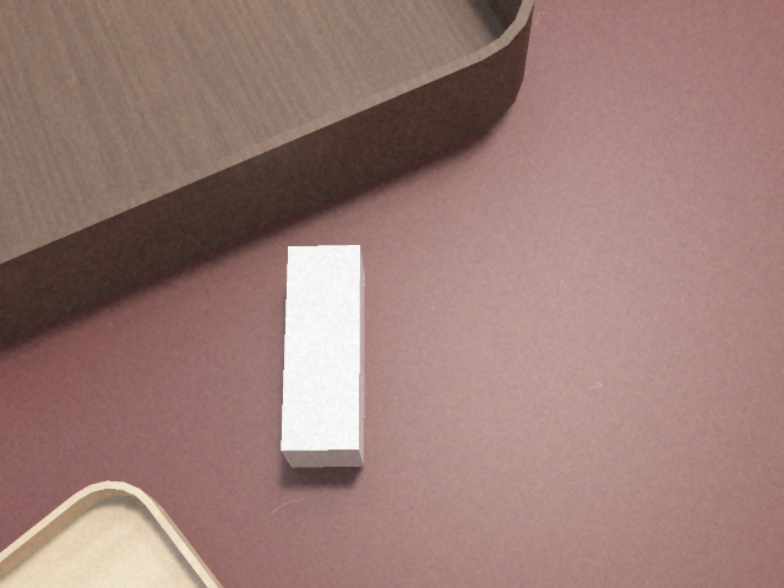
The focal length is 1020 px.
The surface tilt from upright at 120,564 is 90 deg.
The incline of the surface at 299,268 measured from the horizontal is 0 deg.
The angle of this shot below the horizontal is 68 deg.
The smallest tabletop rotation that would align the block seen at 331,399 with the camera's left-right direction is 90 deg.
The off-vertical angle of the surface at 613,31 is 90 deg.
